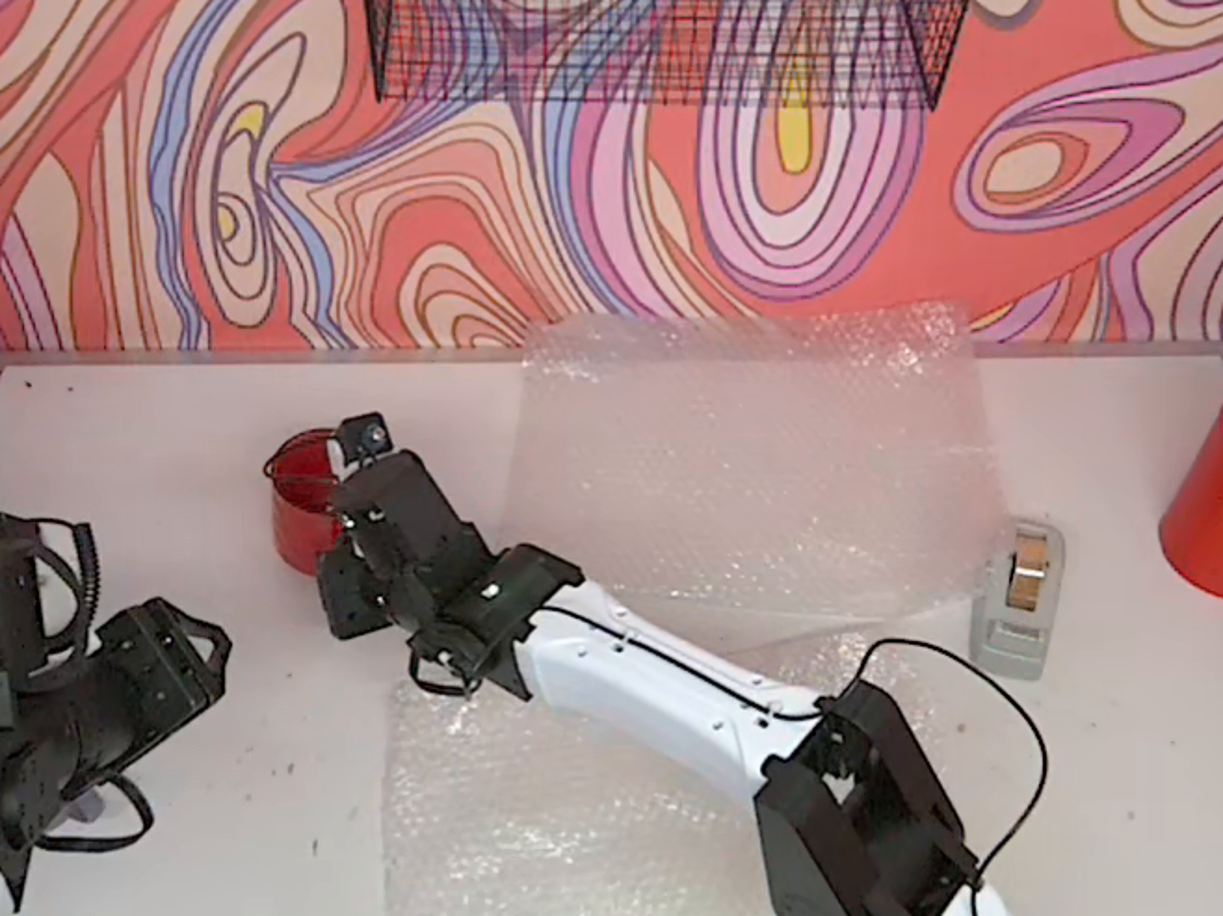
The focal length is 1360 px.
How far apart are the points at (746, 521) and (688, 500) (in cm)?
5.1
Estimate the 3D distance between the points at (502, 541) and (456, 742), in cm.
18.5
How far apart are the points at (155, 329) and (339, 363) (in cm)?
16.8
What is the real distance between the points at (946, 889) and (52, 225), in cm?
88.2
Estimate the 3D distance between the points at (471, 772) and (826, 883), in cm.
36.8
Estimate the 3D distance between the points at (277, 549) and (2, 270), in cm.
37.7
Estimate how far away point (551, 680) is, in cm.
77.1
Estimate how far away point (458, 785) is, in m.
0.958
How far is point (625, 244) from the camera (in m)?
1.184
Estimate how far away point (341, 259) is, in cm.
119.0
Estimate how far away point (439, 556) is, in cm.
82.3
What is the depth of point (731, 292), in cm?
122.3
